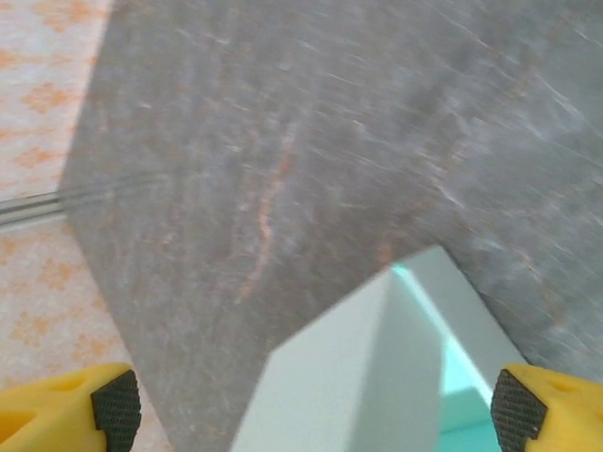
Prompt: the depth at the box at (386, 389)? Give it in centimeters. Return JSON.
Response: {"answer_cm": 17.5}

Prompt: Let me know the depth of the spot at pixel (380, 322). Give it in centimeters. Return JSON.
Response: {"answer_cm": 19.4}

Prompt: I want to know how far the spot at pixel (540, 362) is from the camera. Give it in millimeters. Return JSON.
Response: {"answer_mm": 217}

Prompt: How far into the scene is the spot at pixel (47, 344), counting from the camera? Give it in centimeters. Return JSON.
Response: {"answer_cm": 68.6}

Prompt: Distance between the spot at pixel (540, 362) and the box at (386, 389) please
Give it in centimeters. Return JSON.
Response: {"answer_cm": 9.7}

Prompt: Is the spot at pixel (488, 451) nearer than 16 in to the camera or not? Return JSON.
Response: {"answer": true}

